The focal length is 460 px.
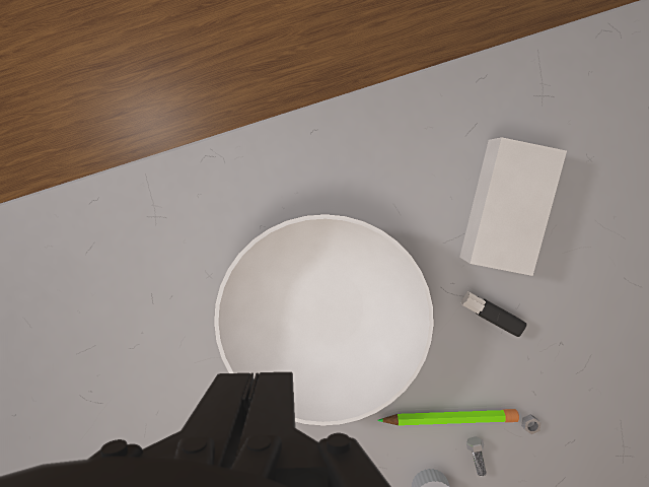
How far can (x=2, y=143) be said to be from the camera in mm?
1099

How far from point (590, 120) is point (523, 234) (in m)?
0.106

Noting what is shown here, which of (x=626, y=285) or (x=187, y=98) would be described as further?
(x=187, y=98)

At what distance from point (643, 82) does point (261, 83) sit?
2.853 ft

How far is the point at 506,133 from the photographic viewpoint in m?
0.355

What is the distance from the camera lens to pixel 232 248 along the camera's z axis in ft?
1.203

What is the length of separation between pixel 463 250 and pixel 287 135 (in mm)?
165

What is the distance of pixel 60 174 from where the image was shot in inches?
43.75

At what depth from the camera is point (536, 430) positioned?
0.386m

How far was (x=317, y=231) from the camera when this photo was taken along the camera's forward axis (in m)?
0.344

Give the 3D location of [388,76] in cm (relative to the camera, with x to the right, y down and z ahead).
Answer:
(15.2, -39.4, 108.2)

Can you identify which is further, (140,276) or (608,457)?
(608,457)

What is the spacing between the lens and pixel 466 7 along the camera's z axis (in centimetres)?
106.0

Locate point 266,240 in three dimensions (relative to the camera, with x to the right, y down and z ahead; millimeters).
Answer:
(-42, -2, 334)

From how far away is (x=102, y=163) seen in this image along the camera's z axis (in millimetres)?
1108

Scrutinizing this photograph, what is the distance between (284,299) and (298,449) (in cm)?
28.1

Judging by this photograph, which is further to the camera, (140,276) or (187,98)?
(187,98)
